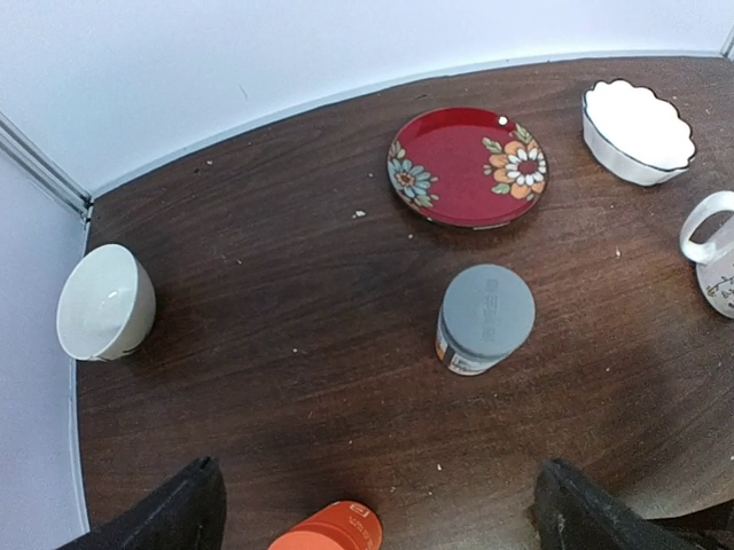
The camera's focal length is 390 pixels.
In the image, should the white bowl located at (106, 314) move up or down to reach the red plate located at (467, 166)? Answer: Up
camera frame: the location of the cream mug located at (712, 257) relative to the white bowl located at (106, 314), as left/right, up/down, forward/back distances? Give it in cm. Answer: 59.4 cm right / 5.6 cm up / 7.7 cm back
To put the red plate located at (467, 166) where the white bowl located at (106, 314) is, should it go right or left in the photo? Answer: Left
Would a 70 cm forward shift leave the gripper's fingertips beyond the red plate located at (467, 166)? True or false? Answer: True
